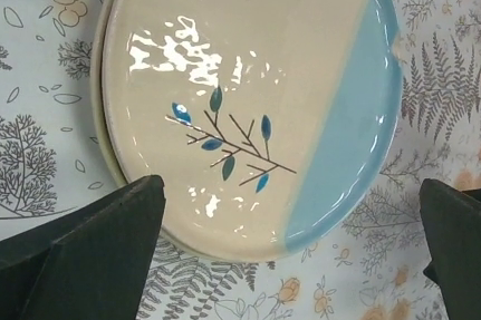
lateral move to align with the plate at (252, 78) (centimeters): left: 2.2
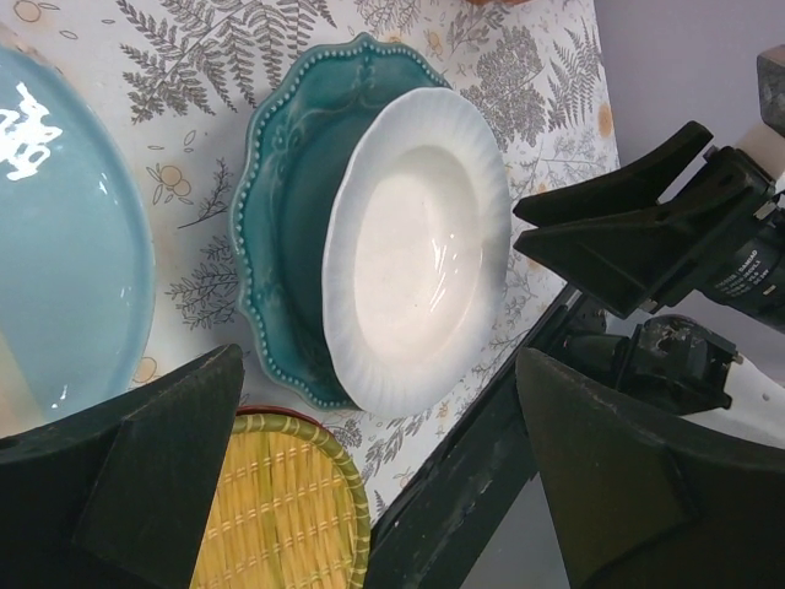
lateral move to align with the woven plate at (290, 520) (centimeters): left: 5.3
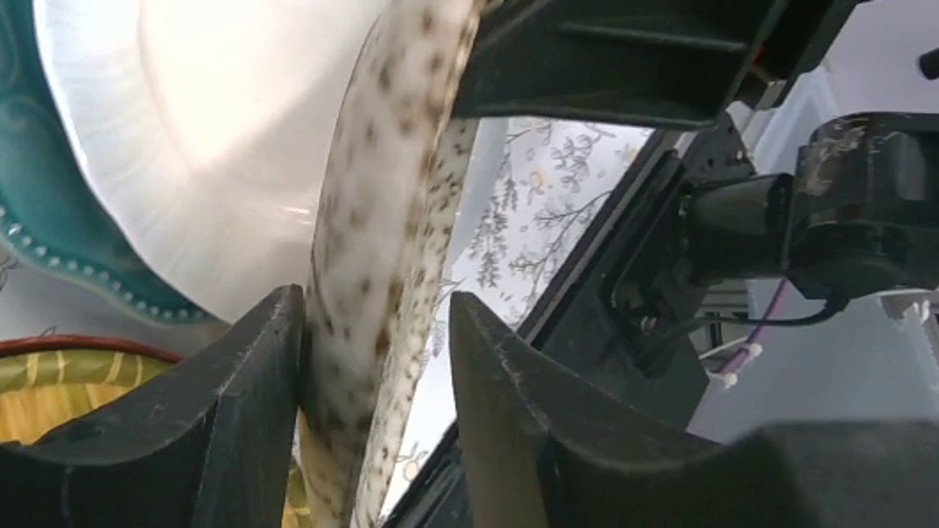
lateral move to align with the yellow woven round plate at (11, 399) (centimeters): left: 10.2
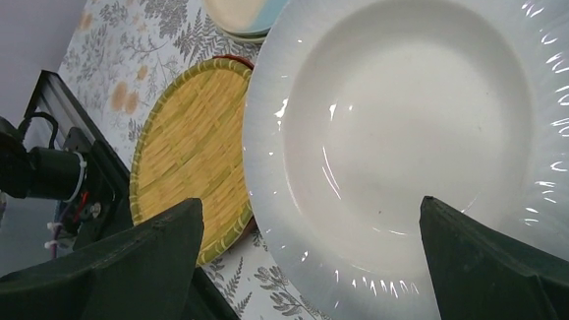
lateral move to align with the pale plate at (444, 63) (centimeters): right: 6.2
